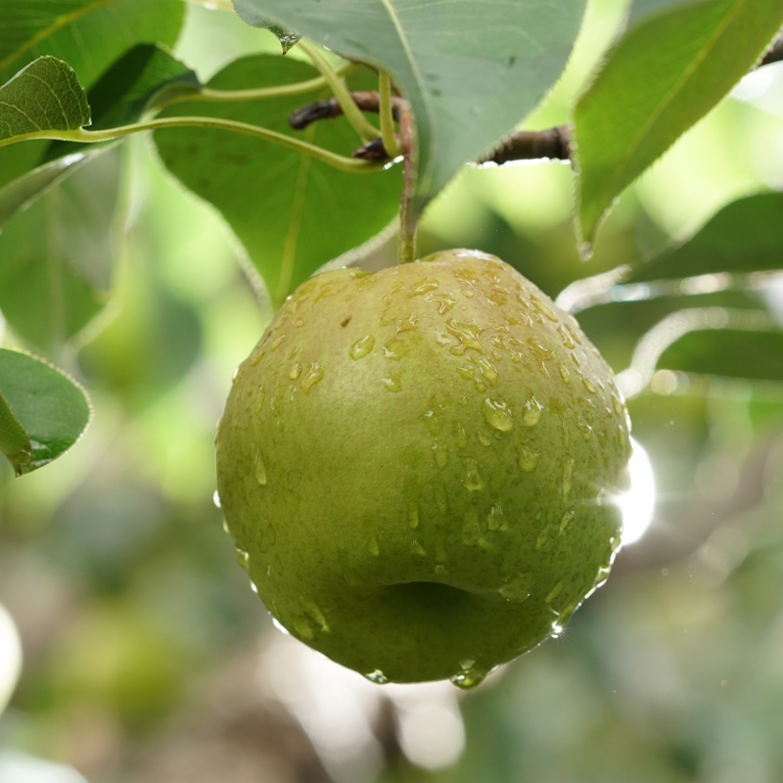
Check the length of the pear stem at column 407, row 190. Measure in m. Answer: around 0.031 meters
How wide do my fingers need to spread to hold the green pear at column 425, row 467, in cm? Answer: around 7.5 centimeters
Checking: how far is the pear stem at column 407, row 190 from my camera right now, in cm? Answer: around 30.1 centimeters
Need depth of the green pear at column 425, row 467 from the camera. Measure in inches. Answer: around 10.2 inches
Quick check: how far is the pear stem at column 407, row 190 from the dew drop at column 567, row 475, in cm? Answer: around 7.0 centimeters
